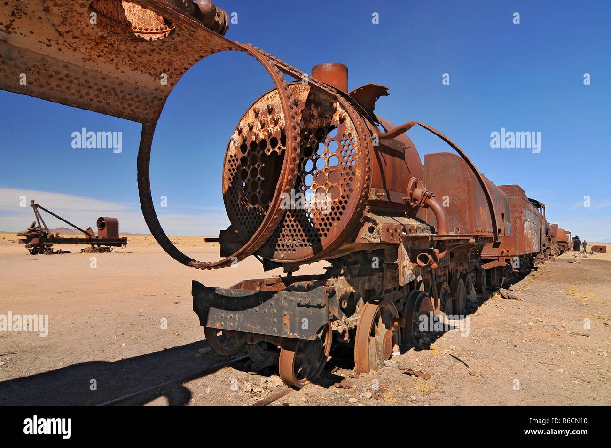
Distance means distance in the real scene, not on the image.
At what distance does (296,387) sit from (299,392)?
0.20 ft

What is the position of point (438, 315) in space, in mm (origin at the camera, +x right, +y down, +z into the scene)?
(2643, 1818, 7426)

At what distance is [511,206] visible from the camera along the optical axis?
12.8m

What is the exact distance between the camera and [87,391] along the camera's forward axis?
414cm

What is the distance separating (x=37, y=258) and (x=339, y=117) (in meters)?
23.5

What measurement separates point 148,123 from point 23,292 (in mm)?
9363

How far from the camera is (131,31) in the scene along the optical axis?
143 inches

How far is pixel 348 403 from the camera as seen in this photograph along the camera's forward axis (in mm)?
3812

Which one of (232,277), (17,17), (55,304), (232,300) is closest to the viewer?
(17,17)

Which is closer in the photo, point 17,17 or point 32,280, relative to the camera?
point 17,17

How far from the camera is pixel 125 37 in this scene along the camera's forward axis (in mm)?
3625

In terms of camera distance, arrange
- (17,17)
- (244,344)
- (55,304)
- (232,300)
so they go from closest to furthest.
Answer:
(17,17) < (232,300) < (244,344) < (55,304)

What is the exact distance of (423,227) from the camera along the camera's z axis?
5.46 meters

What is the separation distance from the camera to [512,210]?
1270cm

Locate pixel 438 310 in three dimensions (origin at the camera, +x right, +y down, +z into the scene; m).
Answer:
(2.62, 1.70, 7.37)

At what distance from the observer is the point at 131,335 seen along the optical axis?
21.6ft

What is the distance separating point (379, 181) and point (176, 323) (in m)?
5.29

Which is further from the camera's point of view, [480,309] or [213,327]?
[480,309]

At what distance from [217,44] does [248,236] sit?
2.25m

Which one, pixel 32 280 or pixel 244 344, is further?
pixel 32 280

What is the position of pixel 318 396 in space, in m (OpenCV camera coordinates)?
(0.14, 1.83, 3.97)

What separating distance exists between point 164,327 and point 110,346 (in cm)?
127

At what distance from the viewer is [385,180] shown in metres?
4.63
